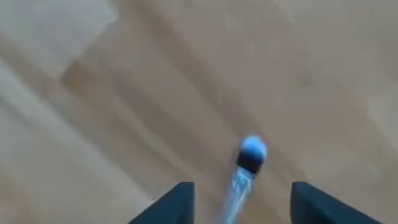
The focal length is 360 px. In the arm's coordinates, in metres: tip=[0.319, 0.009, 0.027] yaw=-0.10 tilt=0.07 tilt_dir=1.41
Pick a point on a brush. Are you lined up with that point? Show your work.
Brush: pixel (234, 194)
Where the gripper would land: (239, 157)
Error right in the image ~ -0.001 m
Error up in the image ~ -0.015 m
Image right, in the arm's axes = (cos(yaw), sin(yaw)) = (cos(-0.10), sin(-0.10)) = (0.995, -0.100)
Image up, in the arm's axes = (-sin(yaw), cos(yaw)) = (0.100, 0.995)
Move = error right * image right + error up * image up = -0.001 * (0.995, -0.100) + (-0.015) * (0.100, 0.995) = (-0.002, -0.015) m
Target = tip + move = (0.319, 0.009) + (-0.002, -0.015) = (0.317, -0.006) m
Distance to move = sqrt((-0.002)**2 + (-0.015)**2) = 0.015 m
Lined up (within 0.02 m)? 0.015 < 0.02, so yes
